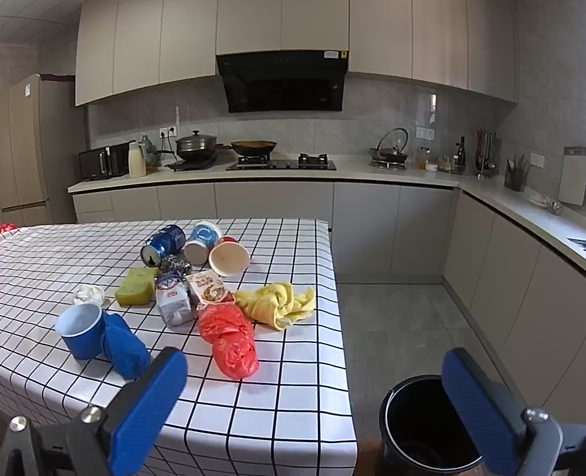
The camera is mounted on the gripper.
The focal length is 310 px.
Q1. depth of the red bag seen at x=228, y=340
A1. 33.0 cm.

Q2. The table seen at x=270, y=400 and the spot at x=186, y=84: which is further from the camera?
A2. The spot at x=186, y=84.

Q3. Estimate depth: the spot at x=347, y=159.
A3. 230.1 cm.

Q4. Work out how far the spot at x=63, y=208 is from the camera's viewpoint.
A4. 201.1 cm.

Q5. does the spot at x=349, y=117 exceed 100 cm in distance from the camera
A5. Yes.

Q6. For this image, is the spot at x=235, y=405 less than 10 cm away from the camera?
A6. No.

